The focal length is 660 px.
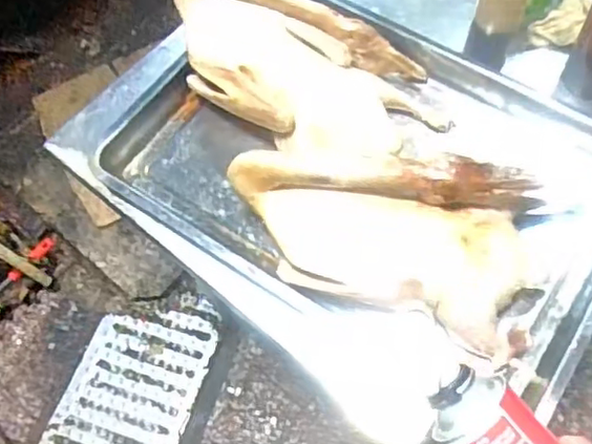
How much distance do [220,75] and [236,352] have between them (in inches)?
33.24

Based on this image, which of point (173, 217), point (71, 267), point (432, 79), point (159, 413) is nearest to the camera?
point (173, 217)

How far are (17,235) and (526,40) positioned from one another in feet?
3.979

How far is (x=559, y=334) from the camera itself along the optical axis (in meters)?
0.684

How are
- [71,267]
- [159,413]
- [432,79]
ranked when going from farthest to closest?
1. [71,267]
2. [159,413]
3. [432,79]

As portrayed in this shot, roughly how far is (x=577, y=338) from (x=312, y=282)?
28.1cm

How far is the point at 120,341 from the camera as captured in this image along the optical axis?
155.2 centimetres

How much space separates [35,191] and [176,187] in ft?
3.356

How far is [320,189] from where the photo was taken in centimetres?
70.5

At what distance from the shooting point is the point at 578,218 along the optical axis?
77.9 centimetres

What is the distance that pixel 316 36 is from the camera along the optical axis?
838 millimetres

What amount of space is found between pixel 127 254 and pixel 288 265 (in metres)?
1.012

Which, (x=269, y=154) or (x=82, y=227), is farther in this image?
(x=82, y=227)

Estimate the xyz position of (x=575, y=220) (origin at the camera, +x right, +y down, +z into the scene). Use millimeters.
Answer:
(337, -1, 779)

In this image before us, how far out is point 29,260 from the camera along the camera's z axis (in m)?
1.544

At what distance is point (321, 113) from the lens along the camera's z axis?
2.625 ft

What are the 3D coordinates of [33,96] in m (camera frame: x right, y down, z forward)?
(-0.714, -0.343, 1.841)

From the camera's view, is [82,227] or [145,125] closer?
[145,125]

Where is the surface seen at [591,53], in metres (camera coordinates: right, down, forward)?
(0.369, -0.211, 0.809)

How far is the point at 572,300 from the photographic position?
2.328ft

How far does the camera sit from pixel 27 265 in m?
1.573

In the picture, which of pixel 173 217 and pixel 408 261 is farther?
pixel 173 217

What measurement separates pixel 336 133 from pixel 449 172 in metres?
0.190
